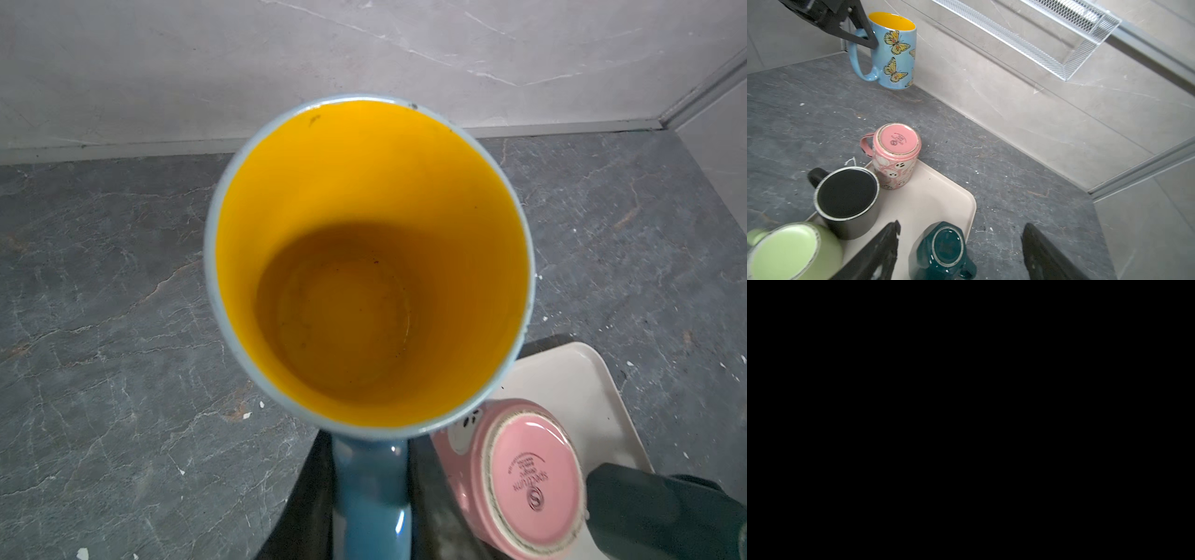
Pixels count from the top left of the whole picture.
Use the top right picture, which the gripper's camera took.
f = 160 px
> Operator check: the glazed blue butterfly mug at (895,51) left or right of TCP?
It's left for the glazed blue butterfly mug at (895,51).
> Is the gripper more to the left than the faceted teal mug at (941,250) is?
No
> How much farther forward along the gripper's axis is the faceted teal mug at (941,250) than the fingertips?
Roughly 7.0 centimeters.
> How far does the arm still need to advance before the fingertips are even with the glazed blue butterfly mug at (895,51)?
Something like 26.6 centimeters.
